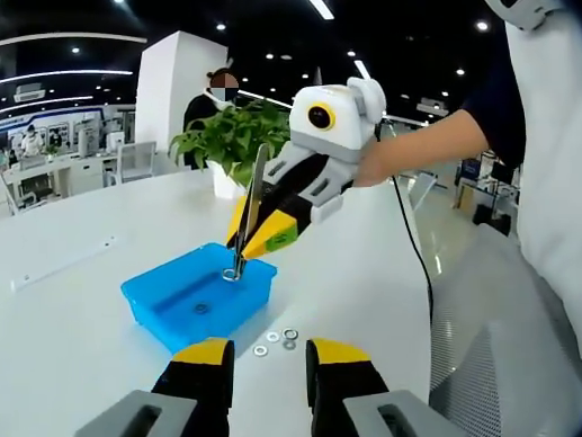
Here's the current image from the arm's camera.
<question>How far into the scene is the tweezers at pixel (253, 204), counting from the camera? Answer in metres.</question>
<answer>0.189 metres</answer>
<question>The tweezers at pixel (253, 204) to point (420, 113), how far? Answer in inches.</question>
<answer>244.4 inches</answer>
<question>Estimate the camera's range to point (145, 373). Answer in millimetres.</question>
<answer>166 millimetres</answer>
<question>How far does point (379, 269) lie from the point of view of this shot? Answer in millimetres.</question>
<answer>439 millimetres</answer>
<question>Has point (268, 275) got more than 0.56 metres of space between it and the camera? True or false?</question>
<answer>false</answer>
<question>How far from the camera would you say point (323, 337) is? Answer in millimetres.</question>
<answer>263 millimetres</answer>
